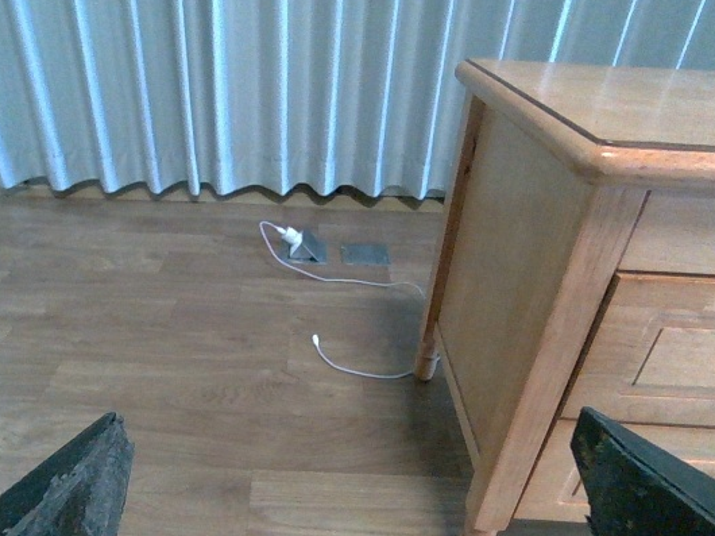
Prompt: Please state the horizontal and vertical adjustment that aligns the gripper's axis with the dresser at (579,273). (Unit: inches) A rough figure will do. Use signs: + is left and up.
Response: [-8, -4]

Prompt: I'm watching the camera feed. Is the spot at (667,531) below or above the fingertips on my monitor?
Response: below

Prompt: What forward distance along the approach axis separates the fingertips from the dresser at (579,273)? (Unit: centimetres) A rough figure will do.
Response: 30

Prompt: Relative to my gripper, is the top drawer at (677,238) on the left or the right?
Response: right

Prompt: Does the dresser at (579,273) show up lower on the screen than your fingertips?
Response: no

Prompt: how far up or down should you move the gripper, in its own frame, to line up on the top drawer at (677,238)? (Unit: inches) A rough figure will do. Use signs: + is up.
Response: -3

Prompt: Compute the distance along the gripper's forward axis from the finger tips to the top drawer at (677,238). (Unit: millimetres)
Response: 293

